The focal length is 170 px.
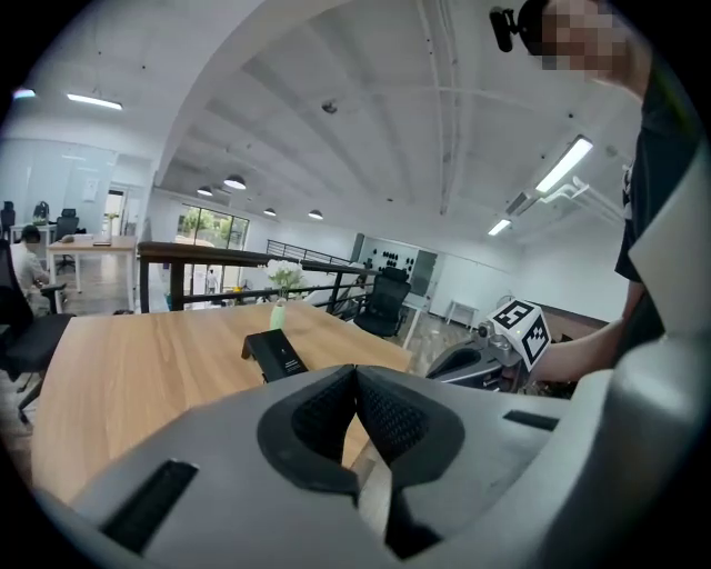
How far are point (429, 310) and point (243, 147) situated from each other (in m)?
7.21

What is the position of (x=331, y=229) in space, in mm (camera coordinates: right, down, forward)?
(-893, -2200, 6347)

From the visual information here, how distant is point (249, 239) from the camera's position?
6.32 meters

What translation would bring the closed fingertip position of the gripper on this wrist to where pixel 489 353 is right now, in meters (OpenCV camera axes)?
(0.192, 0.048, 0.090)

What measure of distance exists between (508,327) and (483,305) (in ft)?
18.32

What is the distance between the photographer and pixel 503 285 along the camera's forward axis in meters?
4.09

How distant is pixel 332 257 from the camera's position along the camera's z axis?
242.91 inches

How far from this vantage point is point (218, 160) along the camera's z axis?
3391 mm

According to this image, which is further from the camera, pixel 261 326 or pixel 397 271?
pixel 397 271

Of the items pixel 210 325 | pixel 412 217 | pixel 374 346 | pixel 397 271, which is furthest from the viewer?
pixel 412 217

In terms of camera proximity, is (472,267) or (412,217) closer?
(472,267)

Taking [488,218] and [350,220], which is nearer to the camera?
[488,218]

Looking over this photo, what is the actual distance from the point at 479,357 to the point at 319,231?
270.92 inches

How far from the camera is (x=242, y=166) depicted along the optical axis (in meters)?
4.04

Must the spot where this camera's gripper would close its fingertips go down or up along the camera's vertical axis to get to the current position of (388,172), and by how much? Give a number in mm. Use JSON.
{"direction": "up", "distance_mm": 2935}

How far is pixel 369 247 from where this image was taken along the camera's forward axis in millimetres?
6612

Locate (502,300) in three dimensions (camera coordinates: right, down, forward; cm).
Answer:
(440.6, 44.6, 403.8)

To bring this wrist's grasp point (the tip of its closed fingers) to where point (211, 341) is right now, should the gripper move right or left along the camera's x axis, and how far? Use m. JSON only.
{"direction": "left", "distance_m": 0.482}

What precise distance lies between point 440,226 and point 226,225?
789.5cm

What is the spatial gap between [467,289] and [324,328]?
5279 millimetres

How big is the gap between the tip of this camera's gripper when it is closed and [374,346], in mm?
711

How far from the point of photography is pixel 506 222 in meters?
2.73

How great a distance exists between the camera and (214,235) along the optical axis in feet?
16.78

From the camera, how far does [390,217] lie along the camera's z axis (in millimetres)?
5576

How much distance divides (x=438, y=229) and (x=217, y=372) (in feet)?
19.55

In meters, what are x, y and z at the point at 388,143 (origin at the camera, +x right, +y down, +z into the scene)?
(0.675, -2.836, 2.738)

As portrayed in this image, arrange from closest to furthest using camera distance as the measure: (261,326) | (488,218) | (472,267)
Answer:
(261,326) → (488,218) → (472,267)
